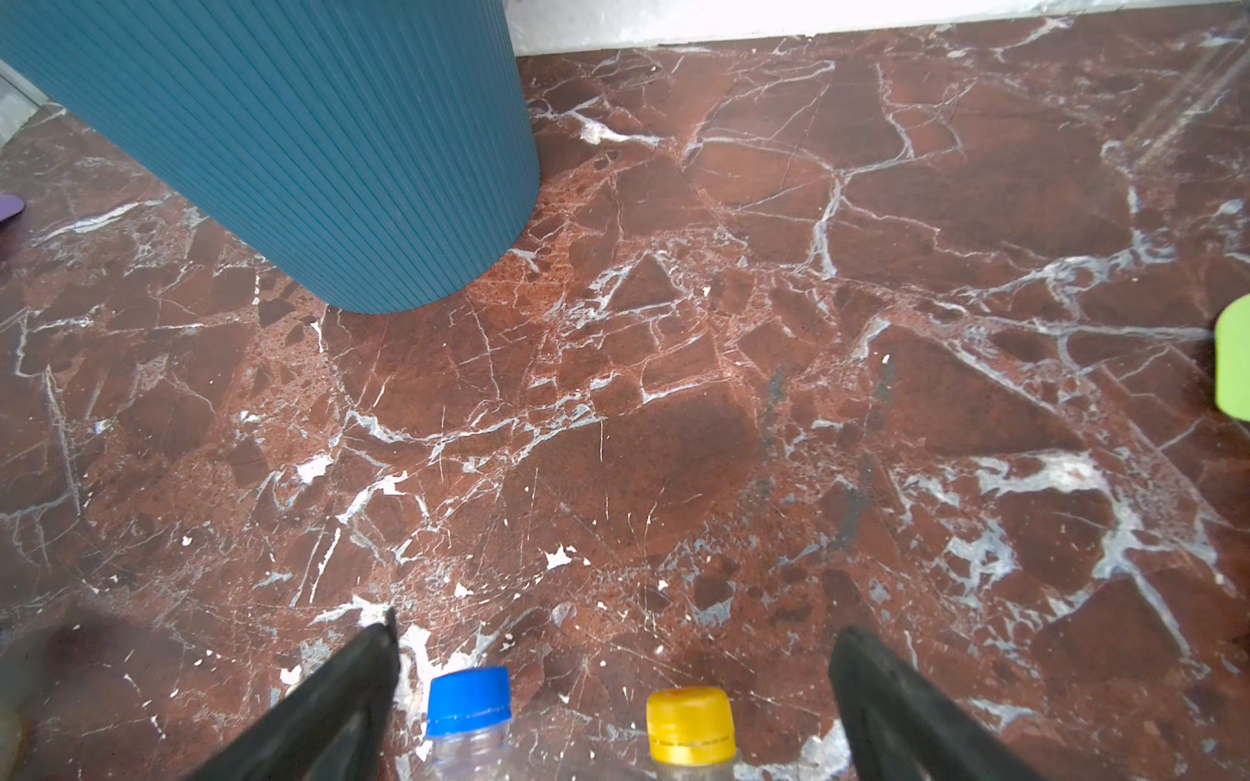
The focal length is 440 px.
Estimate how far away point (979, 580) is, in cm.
18.6
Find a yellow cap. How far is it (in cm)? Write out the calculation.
Pixel: (687, 714)
Opposite edges: (647, 731), (732, 722)
Apparent span = sqrt((732 - 647)^2 + (731 - 722)^2) = 85 px
Actual span: about 2.9 cm
Depth = focal length * actual span / apparent span = 440 * 2.9 / 85 = 15.0 cm
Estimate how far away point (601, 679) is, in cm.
19.2
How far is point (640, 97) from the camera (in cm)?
34.9
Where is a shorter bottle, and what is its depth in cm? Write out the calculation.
Pixel: (471, 695)
Opposite edges: (427, 726), (509, 723)
Apparent span = sqrt((509 - 427)^2 + (726 - 723)^2) = 82 px
Actual span: about 2.9 cm
Depth = focal length * actual span / apparent span = 440 * 2.9 / 82 = 15.6 cm
